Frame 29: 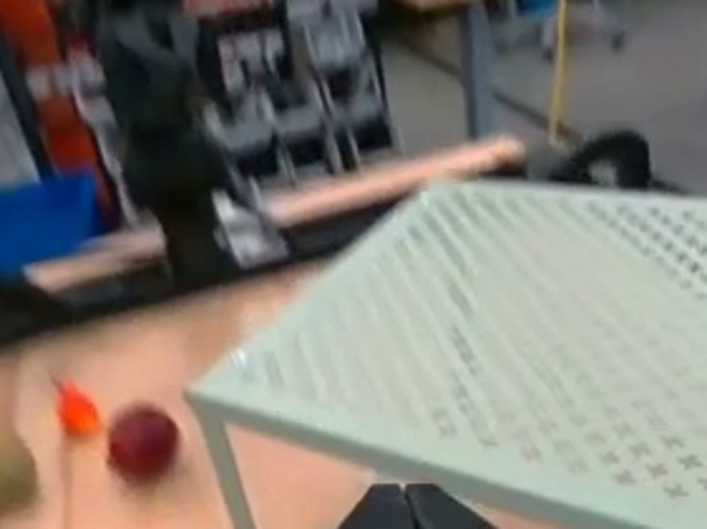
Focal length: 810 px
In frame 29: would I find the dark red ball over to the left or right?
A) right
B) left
B

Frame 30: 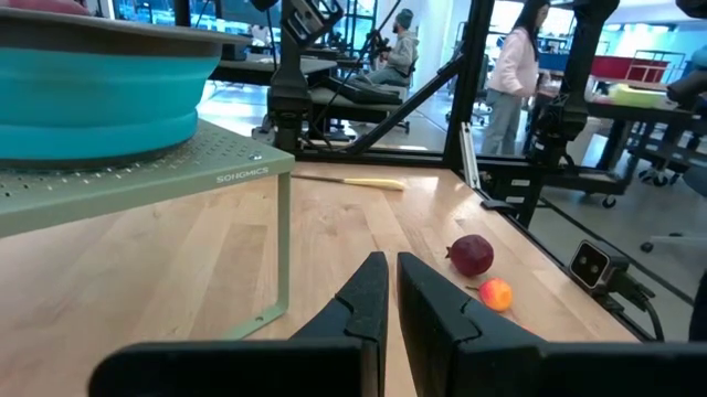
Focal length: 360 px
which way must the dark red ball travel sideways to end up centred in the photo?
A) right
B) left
B

